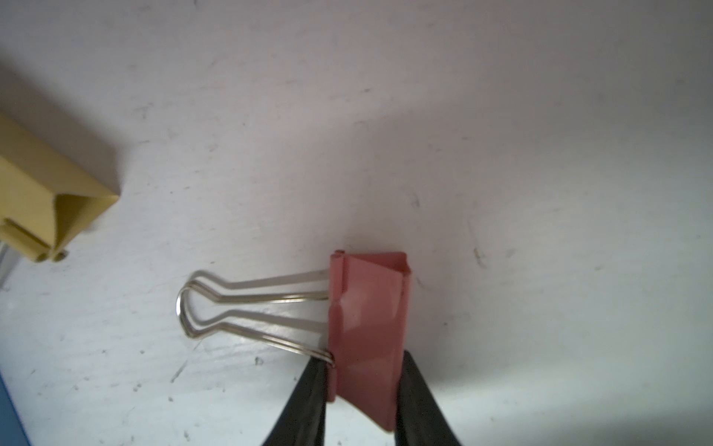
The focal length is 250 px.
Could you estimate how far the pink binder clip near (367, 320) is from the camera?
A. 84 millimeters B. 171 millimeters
A. 84 millimeters
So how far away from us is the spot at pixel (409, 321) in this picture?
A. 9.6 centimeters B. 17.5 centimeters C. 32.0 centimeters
A. 9.6 centimeters
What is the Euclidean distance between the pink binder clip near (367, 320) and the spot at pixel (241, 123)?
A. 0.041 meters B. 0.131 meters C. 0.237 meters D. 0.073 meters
D. 0.073 meters
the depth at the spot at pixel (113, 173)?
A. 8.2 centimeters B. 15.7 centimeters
A. 8.2 centimeters
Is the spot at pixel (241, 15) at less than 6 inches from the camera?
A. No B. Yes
B. Yes
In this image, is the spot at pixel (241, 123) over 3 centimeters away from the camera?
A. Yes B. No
A. Yes
